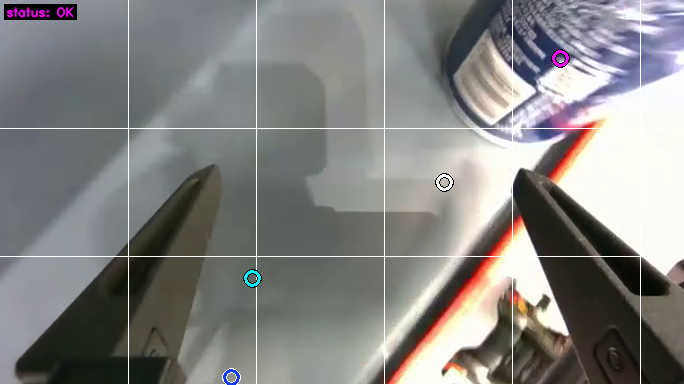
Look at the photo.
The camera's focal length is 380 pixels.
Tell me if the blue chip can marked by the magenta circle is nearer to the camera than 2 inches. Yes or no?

No

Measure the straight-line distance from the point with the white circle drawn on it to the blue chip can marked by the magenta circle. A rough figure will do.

3 inches

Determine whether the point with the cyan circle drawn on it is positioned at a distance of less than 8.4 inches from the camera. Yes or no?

Yes

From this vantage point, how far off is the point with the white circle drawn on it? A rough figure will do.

6 inches

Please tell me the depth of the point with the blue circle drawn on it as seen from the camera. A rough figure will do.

6 inches

